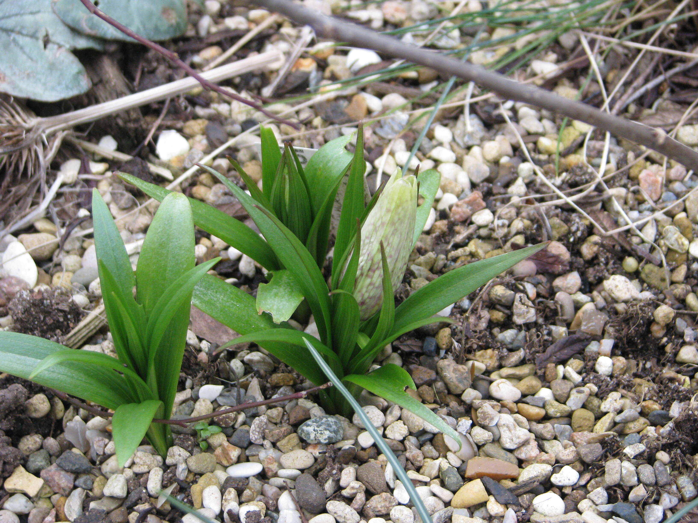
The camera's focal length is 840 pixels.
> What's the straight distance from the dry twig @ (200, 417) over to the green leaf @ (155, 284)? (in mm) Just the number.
47
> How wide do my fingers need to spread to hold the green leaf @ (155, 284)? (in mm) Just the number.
17
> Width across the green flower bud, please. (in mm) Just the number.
17
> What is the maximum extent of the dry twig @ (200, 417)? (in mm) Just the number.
92
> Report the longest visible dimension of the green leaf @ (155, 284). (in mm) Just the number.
73
